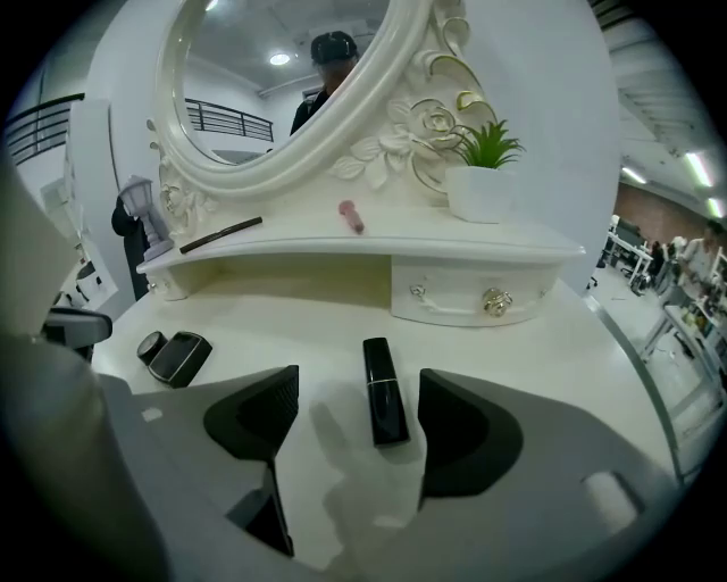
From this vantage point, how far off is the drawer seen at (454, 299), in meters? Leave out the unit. 0.134
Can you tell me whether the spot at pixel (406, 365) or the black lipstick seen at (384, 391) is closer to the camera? black lipstick seen at (384, 391)
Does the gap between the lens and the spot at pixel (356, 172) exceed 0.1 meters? Yep
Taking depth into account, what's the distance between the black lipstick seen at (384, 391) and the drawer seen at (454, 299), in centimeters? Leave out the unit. 9.2
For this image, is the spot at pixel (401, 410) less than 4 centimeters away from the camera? Nope
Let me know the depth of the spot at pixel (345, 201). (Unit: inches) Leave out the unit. 7.9
